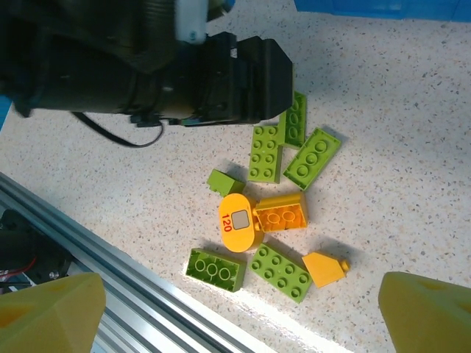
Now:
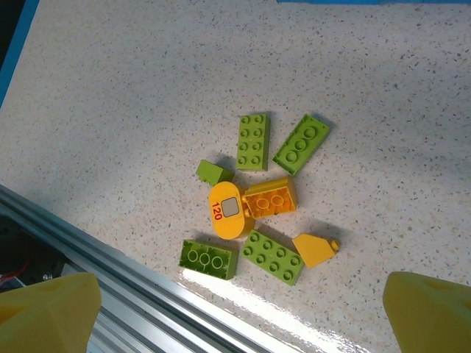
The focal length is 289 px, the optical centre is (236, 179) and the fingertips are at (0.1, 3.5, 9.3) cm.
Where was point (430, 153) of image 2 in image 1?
[449, 177]
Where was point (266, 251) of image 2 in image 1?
[274, 267]
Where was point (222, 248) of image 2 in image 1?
[230, 260]
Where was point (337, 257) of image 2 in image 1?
[346, 277]
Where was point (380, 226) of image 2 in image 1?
[392, 249]
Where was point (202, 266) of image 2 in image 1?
[209, 276]
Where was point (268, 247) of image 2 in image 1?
[277, 262]
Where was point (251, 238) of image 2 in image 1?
[260, 252]
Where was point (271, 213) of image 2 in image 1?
[282, 228]
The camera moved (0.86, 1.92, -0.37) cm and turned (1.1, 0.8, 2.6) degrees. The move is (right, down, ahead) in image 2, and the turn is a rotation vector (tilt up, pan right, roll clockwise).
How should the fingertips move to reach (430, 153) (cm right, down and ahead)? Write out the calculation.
In image 1: (449, 177)
Lens distortion: small
Corrected for the turn = (449, 177) rotated by (-1.1, -0.8, -2.6) degrees = (443, 173)
Disparity in y = 173 - 153 = 20 px
Pixels from centre = 173 - 179 = -6 px
Depth = (focal length × move down - pixels from centre × move ahead) / disparity = (289 × 1.92 - (-6) × (-0.37)) / 20 = (554.88 - 2.22) / 20 = 552.66 / 20 = 27.6 cm
Right of the camera ≈ 18.8 cm
Down from the camera ≈ -2.5 cm
From the fingertips = (right, down, depth) - fingertips = (18.8, -2.5, 27.6) - (0.1, 3.5, 9.3) = (18.7, -6.0, 18.3) cm
Between the fingers? no
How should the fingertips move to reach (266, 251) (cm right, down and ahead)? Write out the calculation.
In image 1: (274, 267)
Lens distortion: small
Corrected for the turn = (274, 267) rotated by (-1.1, -0.8, -2.6) degrees = (274, 271)
Disparity in y = 271 - 251 = 20 px
Pixels from centre = 271 - 179 = 92 px
Depth = (focal length × move down - pixels from centre × move ahead) / disparity = (289 × 1.92 - 92 × (-0.37)) / 20 = (554.88 - (-34.04)) / 20 = 588.92 / 20 = 29.4 cm
Right of the camera = (x - centre x) × depth / focal length = (266 - 236) × 29.4 / 289 = 3.1 cm
Down from the camera = (y - centre y) × depth / focal length = (251 - 179) × 29.4 / 289 = 7.3 cm
From the fingertips = (right, down, depth) - fingertips = (3.1, 7.3, 29.4) - (0.1, 3.5, 9.3) = (3.0, 3.8, 20.1) cm
Between the fingers? no
